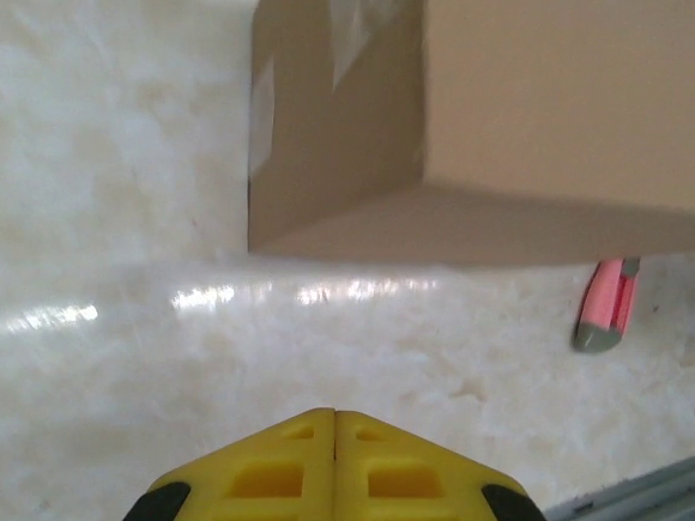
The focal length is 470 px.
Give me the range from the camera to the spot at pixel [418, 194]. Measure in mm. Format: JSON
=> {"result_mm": 104}
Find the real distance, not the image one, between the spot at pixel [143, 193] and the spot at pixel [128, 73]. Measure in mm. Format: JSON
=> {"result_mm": 60}
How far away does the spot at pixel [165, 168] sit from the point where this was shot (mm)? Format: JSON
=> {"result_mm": 228}
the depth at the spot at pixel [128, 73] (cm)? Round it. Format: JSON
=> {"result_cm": 23}
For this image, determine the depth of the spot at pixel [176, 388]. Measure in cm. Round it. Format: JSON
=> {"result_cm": 22}
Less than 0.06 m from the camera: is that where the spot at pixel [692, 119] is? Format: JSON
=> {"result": false}
